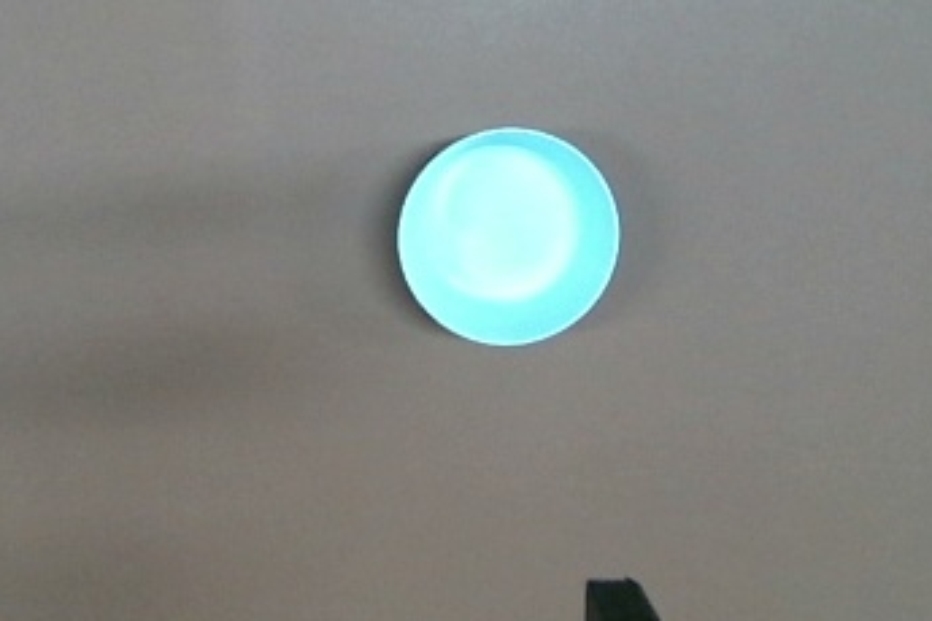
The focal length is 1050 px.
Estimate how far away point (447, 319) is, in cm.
59.9
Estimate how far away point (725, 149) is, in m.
0.60
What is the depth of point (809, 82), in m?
0.60
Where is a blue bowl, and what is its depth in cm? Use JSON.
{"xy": [511, 230], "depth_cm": 60.5}
